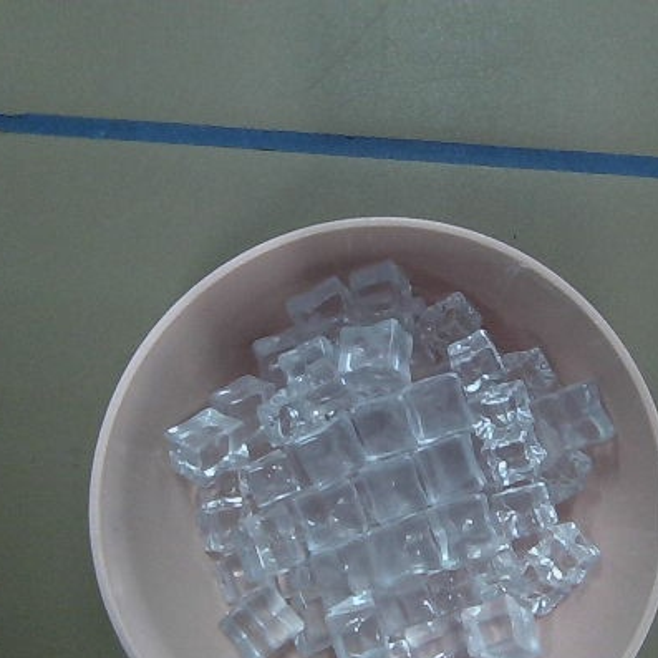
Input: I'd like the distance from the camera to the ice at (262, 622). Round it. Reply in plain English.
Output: From where the picture was taken, the ice at (262, 622) is about 31 centimeters away.
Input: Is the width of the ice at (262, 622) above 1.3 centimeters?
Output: Yes.
